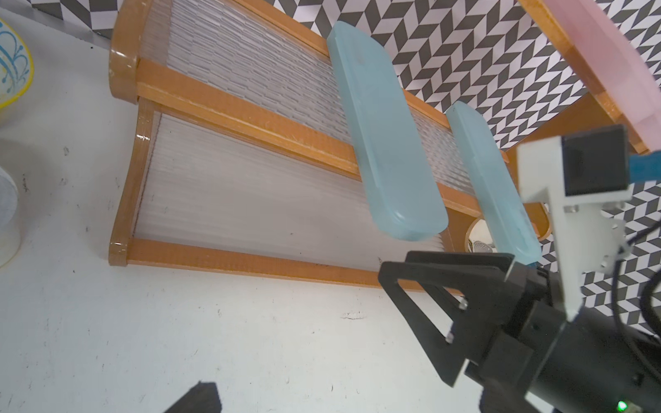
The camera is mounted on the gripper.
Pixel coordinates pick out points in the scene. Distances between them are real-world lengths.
The vector from the point at (558, 141) to the point at (225, 383) has a length of 0.305m.
Relative to the camera, the point at (225, 383) sits at a depth of 0.247m.
When the point at (558, 141) and the point at (421, 331) are compared by distance to the camera, the closer is the point at (558, 141).
The distance between the lens and the point at (588, 168) is 0.147m.
The distance separating the point at (292, 234) and the point at (421, 331) is roughly 0.208m.
